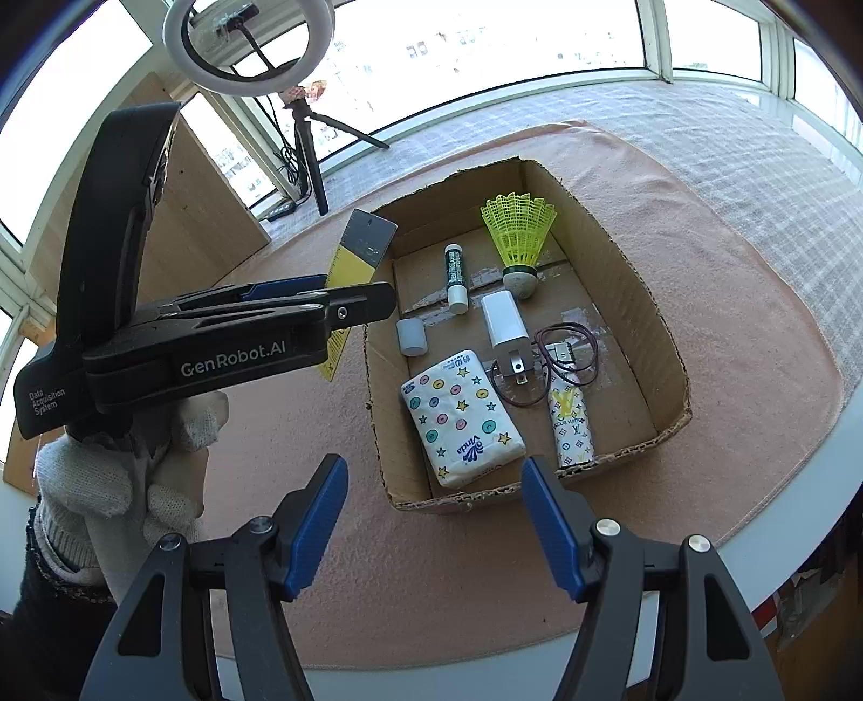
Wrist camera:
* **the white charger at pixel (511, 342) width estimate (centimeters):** 2.3
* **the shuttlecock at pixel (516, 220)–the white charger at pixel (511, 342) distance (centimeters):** 10.6
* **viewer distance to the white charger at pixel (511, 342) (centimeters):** 19.9
